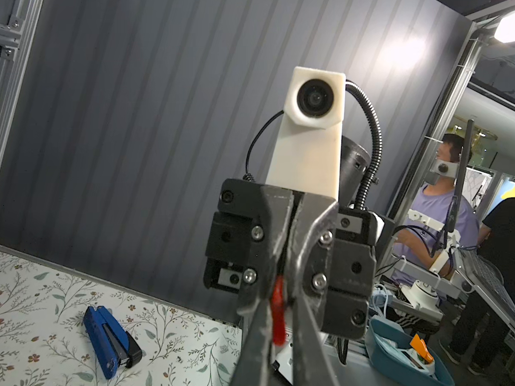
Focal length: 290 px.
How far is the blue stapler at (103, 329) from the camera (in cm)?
58.9
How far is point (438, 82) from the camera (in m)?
0.758
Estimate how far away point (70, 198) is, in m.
0.736
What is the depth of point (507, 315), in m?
0.575
